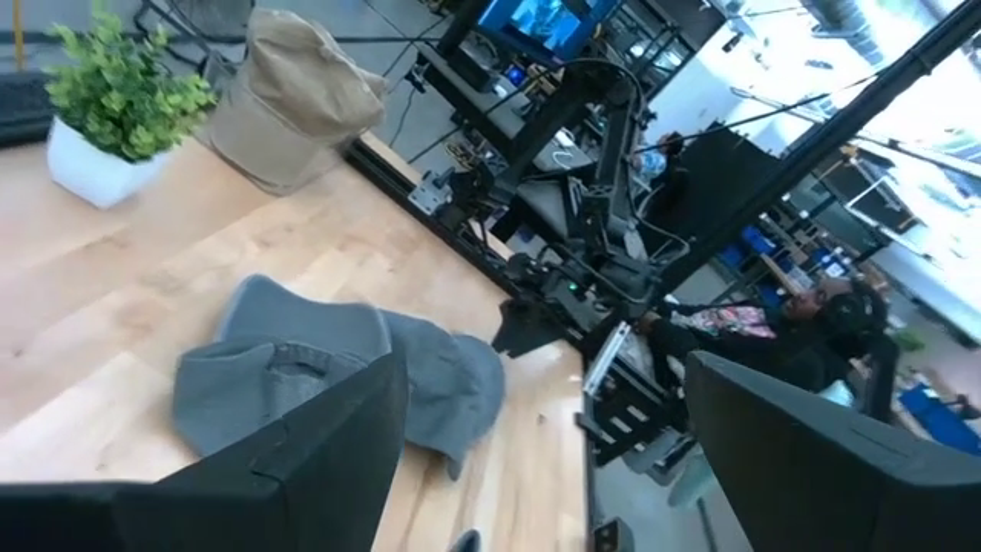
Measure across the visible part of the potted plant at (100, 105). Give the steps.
True size ≈ 16.0 cm
Endpoints: (49, 168), (163, 31)
Size in pixels = √((163 - 49)² + (168 - 31)²) = 178 px
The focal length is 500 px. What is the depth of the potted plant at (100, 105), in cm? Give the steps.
Depth = focal length · true size / size in pixels = 500 · 16.0 / 178 = 44.9 cm
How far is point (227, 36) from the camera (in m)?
2.506
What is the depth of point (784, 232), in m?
4.912
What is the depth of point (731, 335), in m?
1.628
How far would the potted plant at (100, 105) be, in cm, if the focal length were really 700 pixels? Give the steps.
Depth = focal length · true size / size in pixels = 700 · 16.0 / 178 = 62.9 cm
